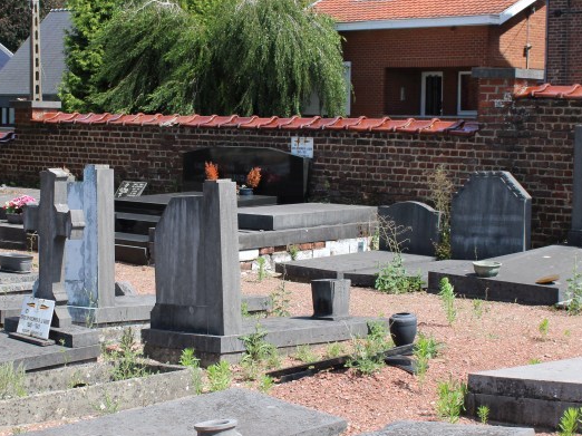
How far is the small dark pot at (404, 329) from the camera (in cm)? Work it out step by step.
Edge pixels: (402, 312), (402, 346)
Real size ≈ 24.5 cm
Size in the image = 346 - 312 = 34 px
Focal length ≈ 1180 px
Distance from the camera = focal length × real size / size in the image = 1180 × 24.5 / 34 = 850.3 cm
